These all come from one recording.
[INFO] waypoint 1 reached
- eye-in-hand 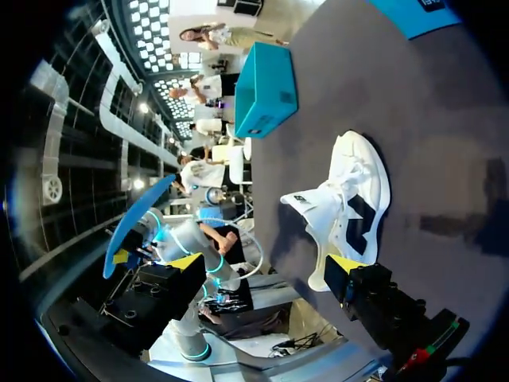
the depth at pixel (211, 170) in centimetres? Approximately 253 cm.
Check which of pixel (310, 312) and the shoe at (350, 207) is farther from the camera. Pixel (310, 312).
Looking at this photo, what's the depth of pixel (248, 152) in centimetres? Approximately 234 cm.
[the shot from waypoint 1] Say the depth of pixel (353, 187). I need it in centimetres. Approximately 24 cm.
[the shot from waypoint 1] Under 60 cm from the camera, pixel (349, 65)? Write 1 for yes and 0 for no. 1
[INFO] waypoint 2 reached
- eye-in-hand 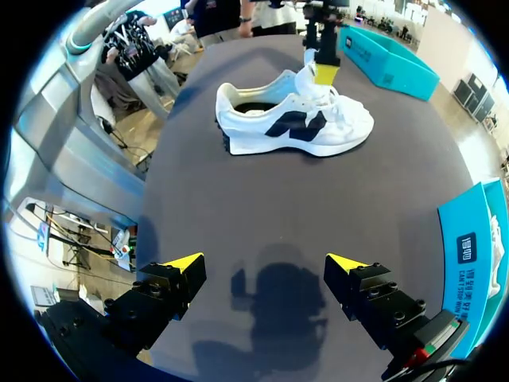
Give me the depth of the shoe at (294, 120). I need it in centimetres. Approximately 23 cm.
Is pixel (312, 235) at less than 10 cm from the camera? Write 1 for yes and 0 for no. 0
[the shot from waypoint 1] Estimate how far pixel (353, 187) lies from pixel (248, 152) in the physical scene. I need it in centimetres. Approximately 222 cm.
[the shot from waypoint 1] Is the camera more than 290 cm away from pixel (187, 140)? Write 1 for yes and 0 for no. 1
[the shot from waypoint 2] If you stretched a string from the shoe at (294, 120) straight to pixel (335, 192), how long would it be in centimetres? Approximately 13 cm.
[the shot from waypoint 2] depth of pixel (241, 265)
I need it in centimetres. Approximately 23 cm.
